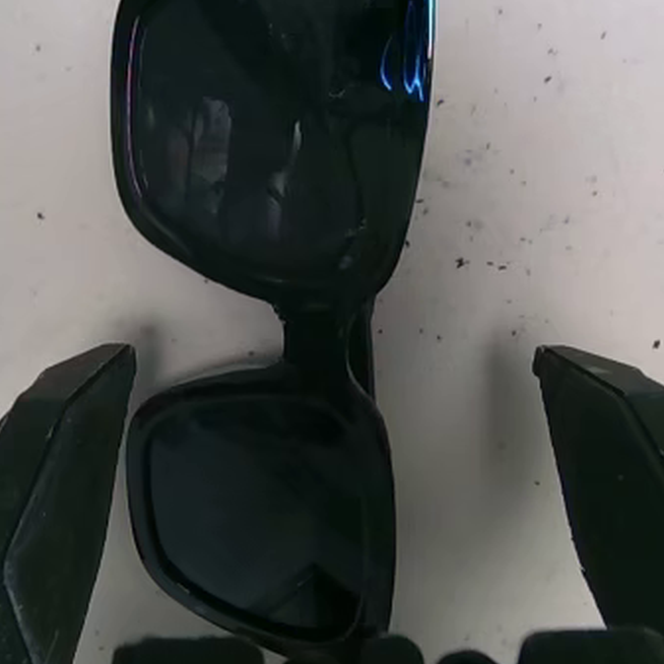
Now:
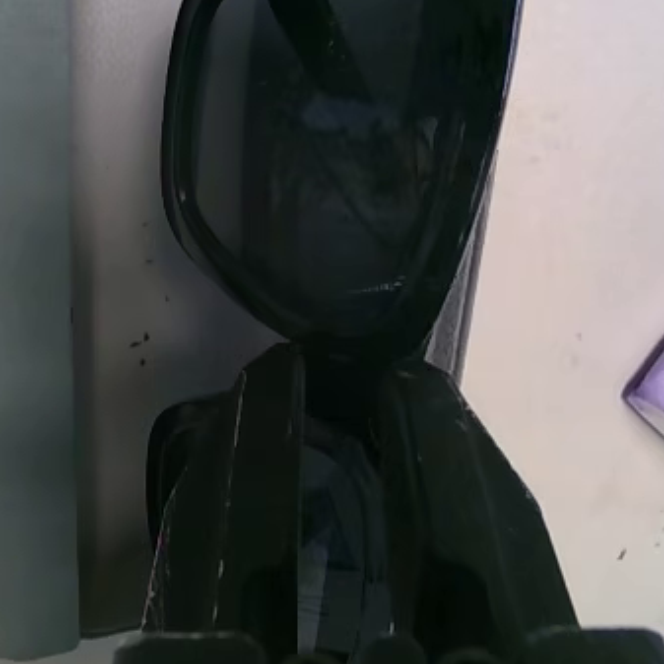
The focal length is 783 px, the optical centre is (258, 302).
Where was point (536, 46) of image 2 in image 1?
out of view
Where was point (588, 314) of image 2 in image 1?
out of view
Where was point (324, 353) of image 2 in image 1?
moved
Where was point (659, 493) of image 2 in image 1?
out of view
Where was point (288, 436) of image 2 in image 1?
on the gripper
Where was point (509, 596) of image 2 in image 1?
on the gripper
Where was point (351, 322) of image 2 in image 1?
moved
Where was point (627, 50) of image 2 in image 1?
out of view
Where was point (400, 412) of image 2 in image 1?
on the gripper
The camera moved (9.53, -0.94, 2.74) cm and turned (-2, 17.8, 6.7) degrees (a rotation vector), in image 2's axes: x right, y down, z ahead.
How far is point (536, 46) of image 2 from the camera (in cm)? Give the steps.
In image 1: out of view, so can't triangulate
Depth by eye ~ 18.5 cm
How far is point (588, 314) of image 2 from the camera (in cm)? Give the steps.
In image 1: out of view, so can't triangulate
Depth by eye ~ 22.3 cm
